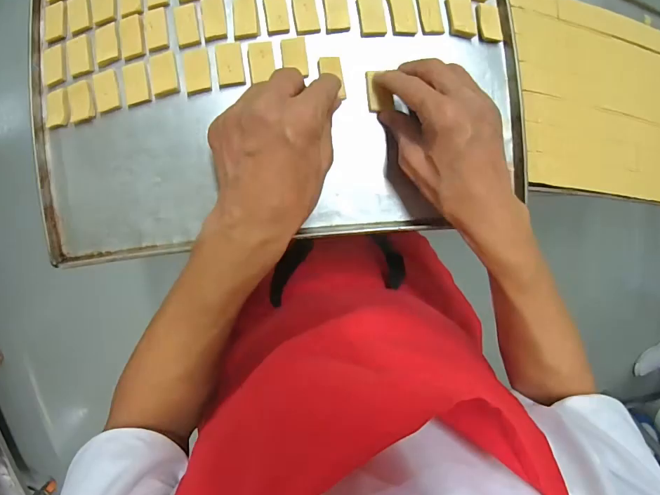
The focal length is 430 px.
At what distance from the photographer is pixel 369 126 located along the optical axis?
36.1cm

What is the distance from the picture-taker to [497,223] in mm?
297

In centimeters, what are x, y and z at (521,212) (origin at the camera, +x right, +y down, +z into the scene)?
(14.5, -3.1, 30.8)

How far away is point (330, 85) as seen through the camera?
30.6 cm

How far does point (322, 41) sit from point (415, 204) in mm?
164

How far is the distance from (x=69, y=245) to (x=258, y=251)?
8.31 inches

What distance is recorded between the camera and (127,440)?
258 millimetres

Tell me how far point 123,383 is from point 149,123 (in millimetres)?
224

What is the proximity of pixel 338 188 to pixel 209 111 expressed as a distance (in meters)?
0.128

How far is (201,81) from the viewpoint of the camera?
0.335 meters

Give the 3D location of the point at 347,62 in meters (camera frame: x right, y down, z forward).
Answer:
(0.016, -0.160, 0.348)

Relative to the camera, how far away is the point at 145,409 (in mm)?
313

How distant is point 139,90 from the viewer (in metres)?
0.331

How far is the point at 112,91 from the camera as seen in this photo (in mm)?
327

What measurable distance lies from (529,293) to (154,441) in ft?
1.006

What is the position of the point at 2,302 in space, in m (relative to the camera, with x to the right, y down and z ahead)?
(-1.240, 0.149, 1.292)

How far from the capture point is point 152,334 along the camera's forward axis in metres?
0.319

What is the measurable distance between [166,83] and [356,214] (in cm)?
20.2
